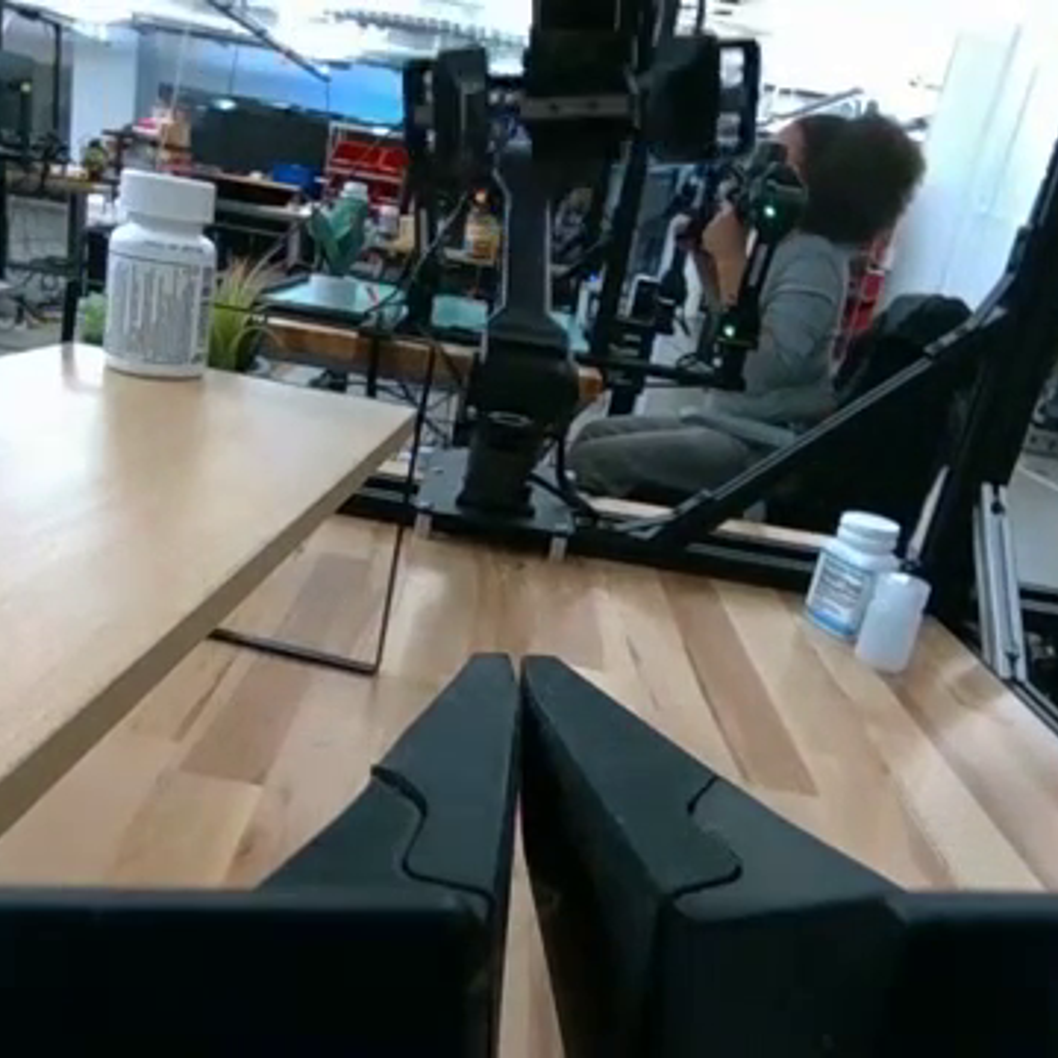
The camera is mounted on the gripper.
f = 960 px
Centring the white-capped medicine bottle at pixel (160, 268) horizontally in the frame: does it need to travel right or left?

right

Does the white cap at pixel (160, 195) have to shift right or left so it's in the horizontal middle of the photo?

right

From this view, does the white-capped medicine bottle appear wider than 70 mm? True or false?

false

